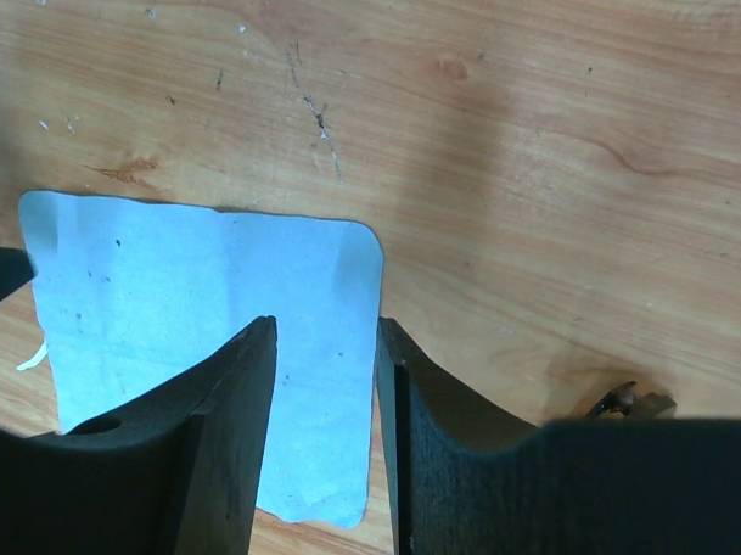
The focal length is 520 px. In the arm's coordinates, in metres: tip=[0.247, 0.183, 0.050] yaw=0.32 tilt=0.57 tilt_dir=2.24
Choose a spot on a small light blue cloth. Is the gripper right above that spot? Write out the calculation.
Small light blue cloth: pixel (158, 275)
Spot straight below the gripper: (350, 285)
Gap right in the picture: about -0.073 m
Gap up in the picture: about -0.002 m
Picture right, in the arm's axes = (cos(yaw), sin(yaw)) = (cos(0.32), sin(0.32)) = (0.949, 0.315)
Picture up, in the arm's axes = (-sin(yaw), cos(yaw)) = (-0.315, 0.949)
Move = gap right * picture right + gap up * picture up = -0.073 * (0.949, 0.315) + (-0.002) * (-0.315, 0.949) = (-0.069, -0.025) m
Goal = tip + move = (0.247, 0.183) + (-0.069, -0.025) = (0.178, 0.158) m
Distance to move = sqrt((-0.069)^2 + (-0.025)^2) = 0.073 m
Lined up (within 0.02 m)? 0.073 >= 0.02, so no
